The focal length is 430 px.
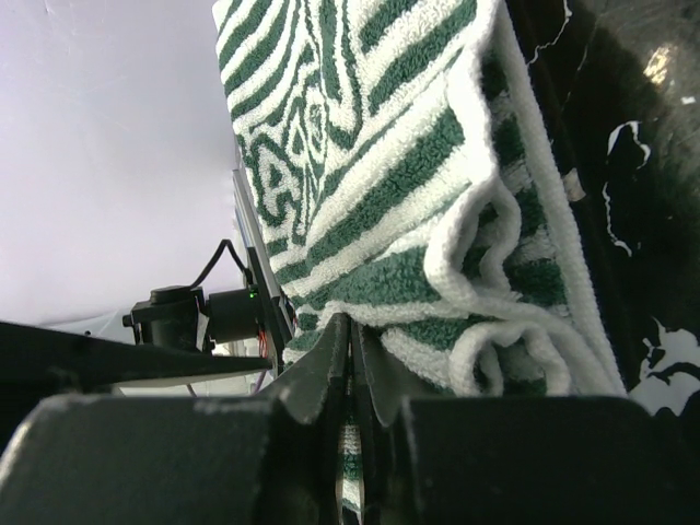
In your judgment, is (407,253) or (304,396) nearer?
(304,396)

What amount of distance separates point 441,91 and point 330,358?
6.5 centimetres

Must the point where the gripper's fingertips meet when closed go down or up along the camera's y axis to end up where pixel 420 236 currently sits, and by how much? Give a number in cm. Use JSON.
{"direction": "up", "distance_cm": 2.6}

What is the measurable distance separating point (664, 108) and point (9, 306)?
92.9cm

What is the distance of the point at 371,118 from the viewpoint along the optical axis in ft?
0.404

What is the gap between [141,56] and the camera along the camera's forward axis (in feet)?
1.904

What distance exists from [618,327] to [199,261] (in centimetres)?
81.1

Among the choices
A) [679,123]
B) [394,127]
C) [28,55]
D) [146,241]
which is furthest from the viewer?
[146,241]

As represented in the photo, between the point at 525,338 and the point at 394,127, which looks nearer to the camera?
the point at 525,338

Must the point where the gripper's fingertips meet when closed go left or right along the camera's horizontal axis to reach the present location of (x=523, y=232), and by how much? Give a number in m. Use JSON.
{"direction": "right", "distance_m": 0.037}

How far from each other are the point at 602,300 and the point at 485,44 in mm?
55

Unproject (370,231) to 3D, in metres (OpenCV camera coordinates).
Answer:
(0.005, -0.011, 0.130)

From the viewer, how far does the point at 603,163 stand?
0.257 ft

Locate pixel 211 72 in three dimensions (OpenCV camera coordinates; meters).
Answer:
(-0.208, -0.283, 0.619)

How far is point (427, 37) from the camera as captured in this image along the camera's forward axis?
0.098 meters

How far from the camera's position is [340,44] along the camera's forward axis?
5.12 inches

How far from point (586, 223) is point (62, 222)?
2.598 ft

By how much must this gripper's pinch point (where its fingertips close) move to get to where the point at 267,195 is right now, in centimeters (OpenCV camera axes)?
(-4.4, -5.7, 7.7)

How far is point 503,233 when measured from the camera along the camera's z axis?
3.48 inches

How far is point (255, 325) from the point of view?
0.511m

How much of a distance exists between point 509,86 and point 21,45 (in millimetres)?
680

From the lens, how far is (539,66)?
8.9 cm

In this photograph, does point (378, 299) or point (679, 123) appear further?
point (378, 299)

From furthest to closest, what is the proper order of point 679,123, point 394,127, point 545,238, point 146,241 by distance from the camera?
point 146,241, point 394,127, point 545,238, point 679,123

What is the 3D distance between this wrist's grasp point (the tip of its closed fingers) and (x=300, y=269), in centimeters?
7.4

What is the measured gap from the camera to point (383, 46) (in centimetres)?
11.2

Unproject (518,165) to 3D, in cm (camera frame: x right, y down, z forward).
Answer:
(3.4, -2.1, 8.7)
